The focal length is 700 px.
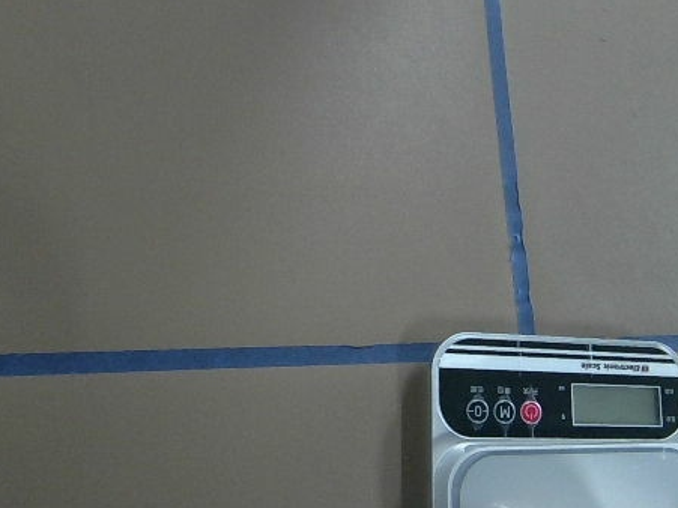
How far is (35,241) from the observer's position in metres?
0.32

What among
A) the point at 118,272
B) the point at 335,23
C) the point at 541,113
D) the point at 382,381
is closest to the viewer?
the point at 118,272

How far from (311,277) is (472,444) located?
11.4 cm

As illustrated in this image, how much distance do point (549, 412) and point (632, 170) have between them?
0.16 metres

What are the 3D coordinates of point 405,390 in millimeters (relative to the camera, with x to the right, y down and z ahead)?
(34, 70, 357)

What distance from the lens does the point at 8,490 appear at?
0.978 ft

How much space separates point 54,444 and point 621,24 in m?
0.40

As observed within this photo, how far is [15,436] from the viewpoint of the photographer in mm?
303

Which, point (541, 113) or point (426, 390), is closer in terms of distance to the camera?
point (426, 390)

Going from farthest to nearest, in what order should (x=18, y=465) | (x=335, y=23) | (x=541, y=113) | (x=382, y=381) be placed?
1. (x=541, y=113)
2. (x=335, y=23)
3. (x=382, y=381)
4. (x=18, y=465)

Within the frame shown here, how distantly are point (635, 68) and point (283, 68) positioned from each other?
0.22 m

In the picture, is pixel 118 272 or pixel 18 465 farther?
pixel 118 272

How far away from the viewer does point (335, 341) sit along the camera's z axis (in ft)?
1.15

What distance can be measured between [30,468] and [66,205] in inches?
4.74

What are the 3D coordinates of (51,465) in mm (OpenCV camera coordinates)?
(-127, 94, 305)

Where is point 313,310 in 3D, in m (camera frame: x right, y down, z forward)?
(-0.013, 0.028, 0.352)

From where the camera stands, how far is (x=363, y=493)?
34.0cm

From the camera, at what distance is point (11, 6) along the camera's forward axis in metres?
0.34

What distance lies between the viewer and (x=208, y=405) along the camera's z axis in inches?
12.93

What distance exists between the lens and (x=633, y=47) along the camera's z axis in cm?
44.0

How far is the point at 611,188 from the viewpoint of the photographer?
415 mm

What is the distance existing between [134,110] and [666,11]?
33.8 cm

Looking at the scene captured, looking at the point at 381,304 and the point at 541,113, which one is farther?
the point at 541,113
